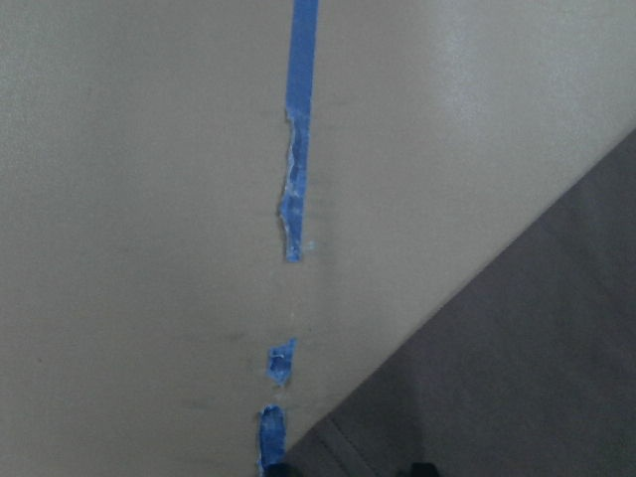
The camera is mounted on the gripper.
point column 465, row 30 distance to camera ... 0.19 m
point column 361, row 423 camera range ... 0.16 m
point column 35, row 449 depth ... 0.15 m
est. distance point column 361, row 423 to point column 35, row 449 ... 0.11 m
